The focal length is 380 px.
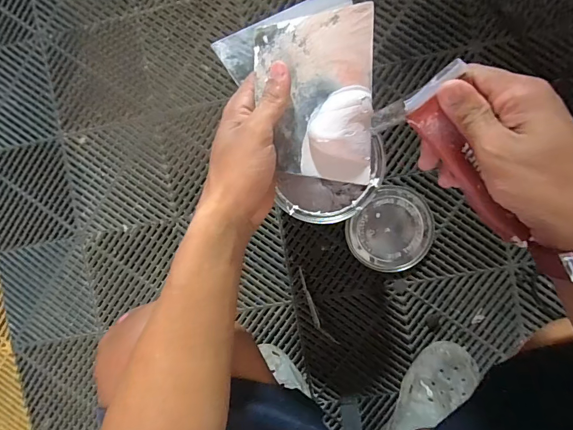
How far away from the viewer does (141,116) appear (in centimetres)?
72.9

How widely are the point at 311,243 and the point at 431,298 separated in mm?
242

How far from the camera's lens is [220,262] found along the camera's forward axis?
0.999 ft

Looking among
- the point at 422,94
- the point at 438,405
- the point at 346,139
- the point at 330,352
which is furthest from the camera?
the point at 330,352

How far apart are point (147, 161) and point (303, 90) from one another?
1.630 ft

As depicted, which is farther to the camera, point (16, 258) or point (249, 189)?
point (16, 258)

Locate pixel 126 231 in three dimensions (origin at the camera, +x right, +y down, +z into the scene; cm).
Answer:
(-31.6, 3.3, 74.0)

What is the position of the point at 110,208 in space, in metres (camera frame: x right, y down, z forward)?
(-0.348, -0.012, 0.740)

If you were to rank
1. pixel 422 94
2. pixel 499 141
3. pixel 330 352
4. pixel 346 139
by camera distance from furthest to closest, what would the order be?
pixel 330 352 → pixel 346 139 → pixel 422 94 → pixel 499 141

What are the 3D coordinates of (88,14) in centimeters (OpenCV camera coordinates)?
(-38.6, -38.8, 73.7)

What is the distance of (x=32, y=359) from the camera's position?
0.751 m

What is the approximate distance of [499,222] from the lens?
0.322 metres

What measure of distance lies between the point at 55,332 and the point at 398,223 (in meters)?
0.704

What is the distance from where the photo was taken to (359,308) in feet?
2.373

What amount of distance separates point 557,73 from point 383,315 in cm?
53.3

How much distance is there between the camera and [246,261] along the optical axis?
0.730m

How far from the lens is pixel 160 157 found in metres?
0.728

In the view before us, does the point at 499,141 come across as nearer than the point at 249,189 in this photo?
Yes

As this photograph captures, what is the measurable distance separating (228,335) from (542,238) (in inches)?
9.82

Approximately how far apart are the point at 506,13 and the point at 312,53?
556mm

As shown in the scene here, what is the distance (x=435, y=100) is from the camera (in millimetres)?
292

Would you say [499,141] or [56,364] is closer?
[499,141]

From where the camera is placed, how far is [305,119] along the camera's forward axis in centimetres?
32.9
